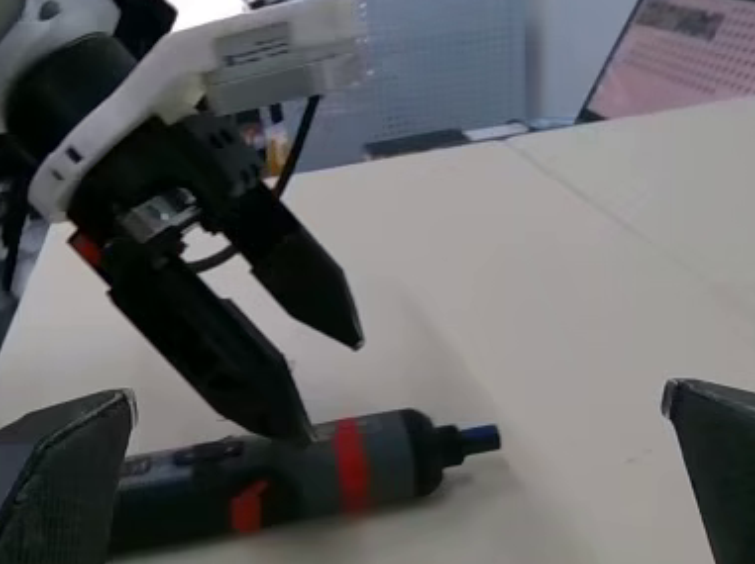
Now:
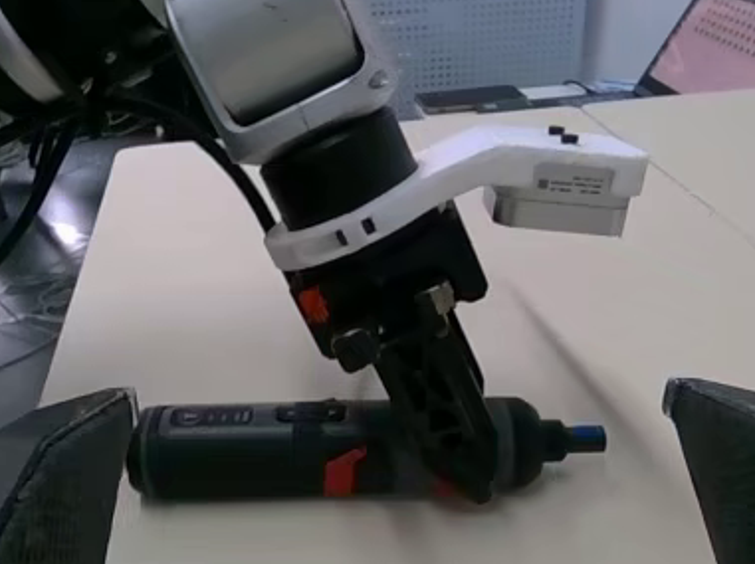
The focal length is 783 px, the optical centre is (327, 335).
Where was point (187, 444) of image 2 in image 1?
hidden
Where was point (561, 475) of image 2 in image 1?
[462, 480]
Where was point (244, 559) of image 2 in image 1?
out of view
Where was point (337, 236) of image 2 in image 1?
moved
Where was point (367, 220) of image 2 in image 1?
moved
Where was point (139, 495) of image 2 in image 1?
hidden
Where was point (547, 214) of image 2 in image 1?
moved
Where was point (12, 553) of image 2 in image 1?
on the gripper
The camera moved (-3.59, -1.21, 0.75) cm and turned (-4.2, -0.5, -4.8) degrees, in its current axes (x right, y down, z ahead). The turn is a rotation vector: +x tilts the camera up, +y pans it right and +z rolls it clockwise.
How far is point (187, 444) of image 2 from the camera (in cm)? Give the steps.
Same point in image 1: hidden, so can't triangulate
Estimated depth ≈ 28.3 cm
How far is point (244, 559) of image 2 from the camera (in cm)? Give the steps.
Same point in image 1: out of view, so can't triangulate
Estimated depth ≈ 26.9 cm
